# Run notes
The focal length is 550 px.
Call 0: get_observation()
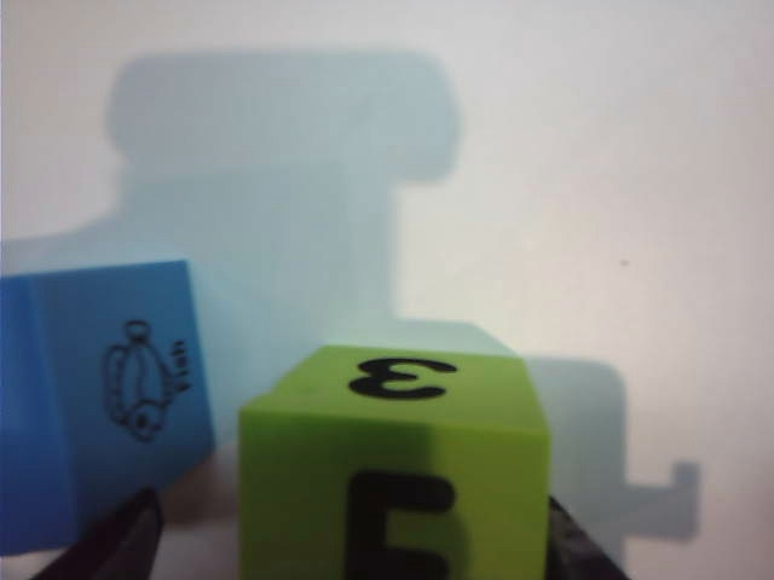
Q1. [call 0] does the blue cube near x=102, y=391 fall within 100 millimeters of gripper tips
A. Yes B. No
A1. A.

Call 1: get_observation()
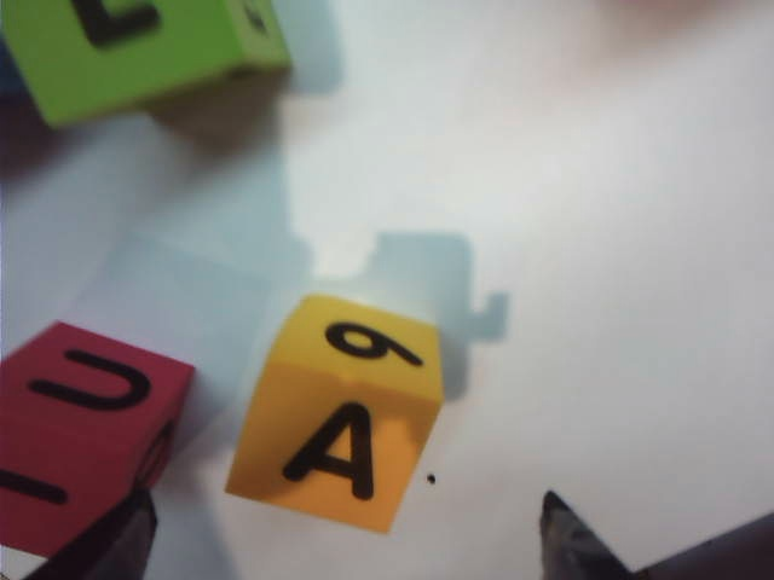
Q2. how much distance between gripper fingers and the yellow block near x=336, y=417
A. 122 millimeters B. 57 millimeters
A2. B.

